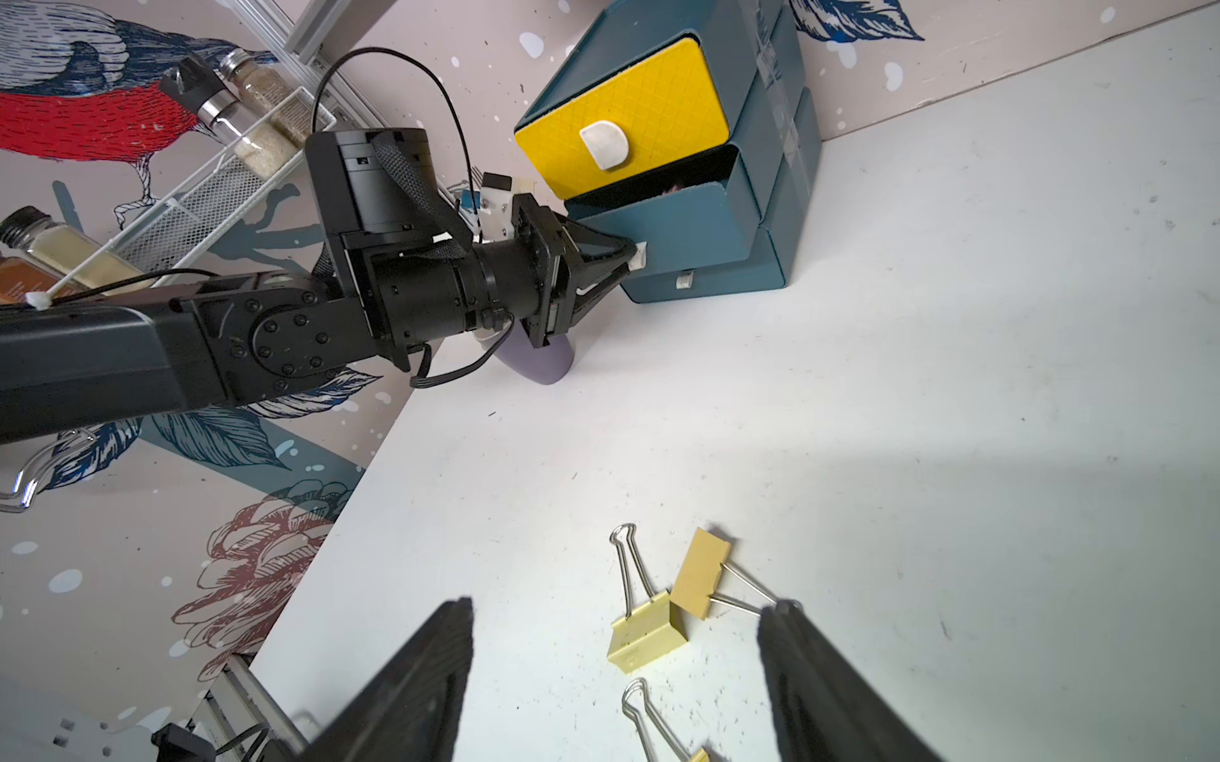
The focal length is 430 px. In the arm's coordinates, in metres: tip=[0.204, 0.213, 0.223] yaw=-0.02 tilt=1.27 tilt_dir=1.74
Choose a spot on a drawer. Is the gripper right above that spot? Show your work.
Drawer: pixel (687, 223)
Spot straight below the gripper: (817, 734)
Error right in the picture: about 0.013 m (measured parallel to the ground, though from here the point appears left of the landing spot)
Error up in the picture: about 0.296 m
Picture right, in the arm's axes = (cos(yaw), sin(yaw)) = (cos(-0.02), sin(-0.02)) = (1.000, -0.020)
Picture up, in the arm's axes = (-sin(yaw), cos(yaw)) = (0.020, 1.000)
Move = error right * picture right + error up * picture up = 0.013 * (1.000, -0.020) + 0.296 * (0.020, 1.000) = (0.019, 0.296) m
New position = tip + move = (0.204, 0.213) + (0.019, 0.296) = (0.223, 0.509) m
Distance to move = sqrt(0.019^2 + 0.296^2) = 0.297 m
Lined up (within 0.02 m)? 0.297 >= 0.02, so no
